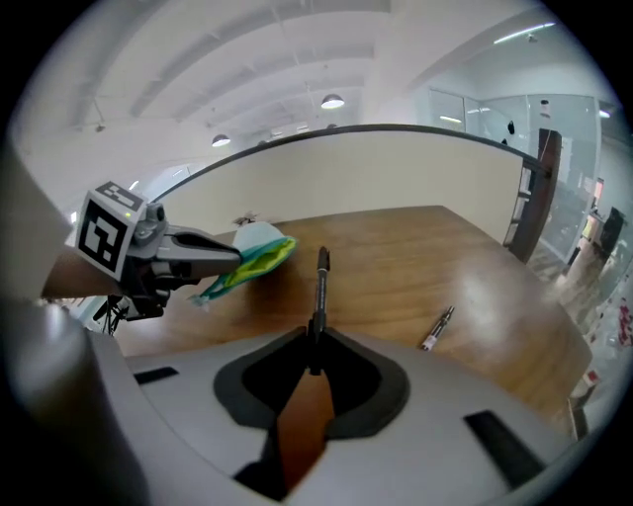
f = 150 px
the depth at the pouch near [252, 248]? about 20.1cm
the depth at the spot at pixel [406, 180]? about 42.7cm
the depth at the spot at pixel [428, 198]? about 44.7cm
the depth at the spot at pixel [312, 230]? about 43.1cm
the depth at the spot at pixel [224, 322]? about 20.5cm
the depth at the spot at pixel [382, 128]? about 35.6cm
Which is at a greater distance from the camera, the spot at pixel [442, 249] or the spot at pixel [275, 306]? the spot at pixel [442, 249]
